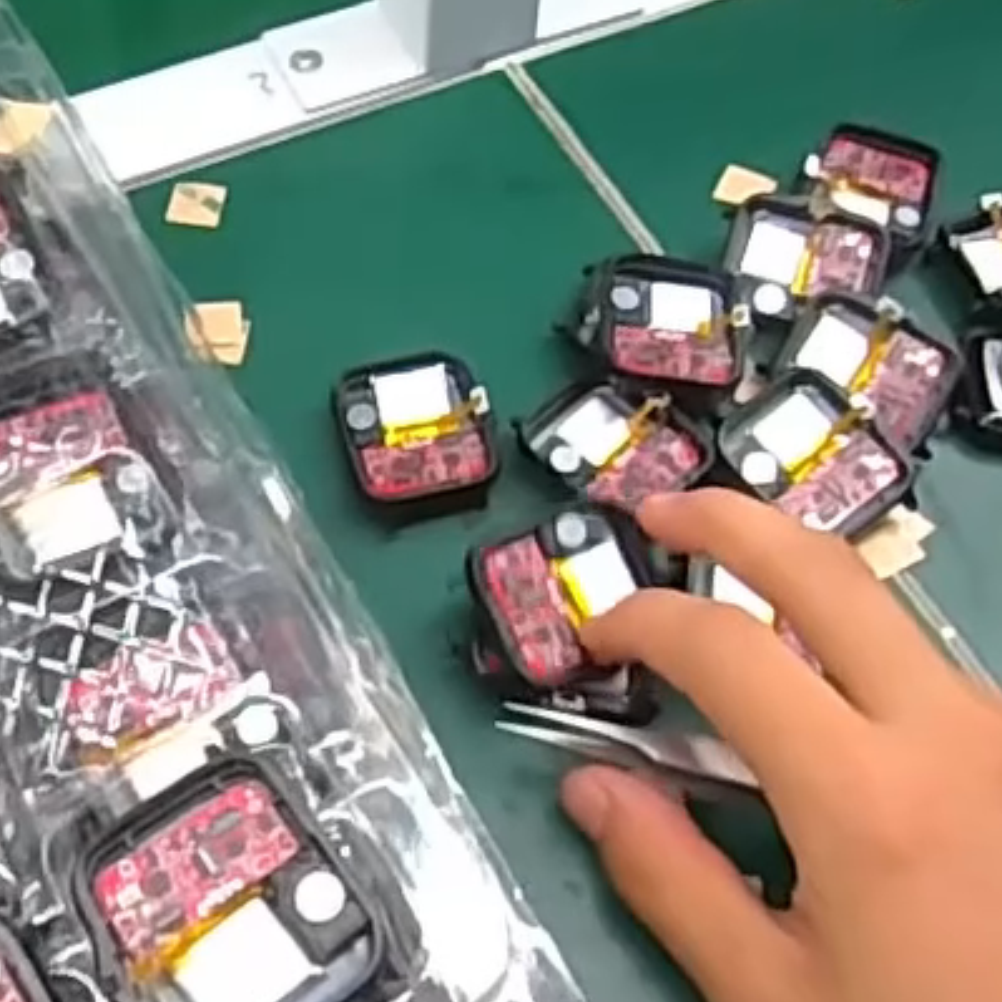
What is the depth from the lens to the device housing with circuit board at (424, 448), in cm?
36.0
